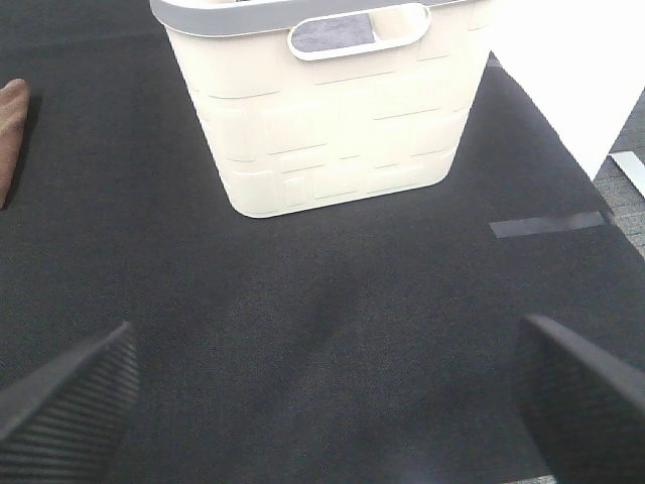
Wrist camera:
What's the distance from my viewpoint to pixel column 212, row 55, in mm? around 322 millimetres
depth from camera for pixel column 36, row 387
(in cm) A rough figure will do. around 8 centimetres
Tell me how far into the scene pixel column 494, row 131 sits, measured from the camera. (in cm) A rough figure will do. around 55 centimetres
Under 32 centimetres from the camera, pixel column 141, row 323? nope
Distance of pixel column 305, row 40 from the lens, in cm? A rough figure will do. around 65 centimetres
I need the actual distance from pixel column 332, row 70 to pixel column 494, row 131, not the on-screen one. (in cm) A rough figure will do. around 27 centimetres
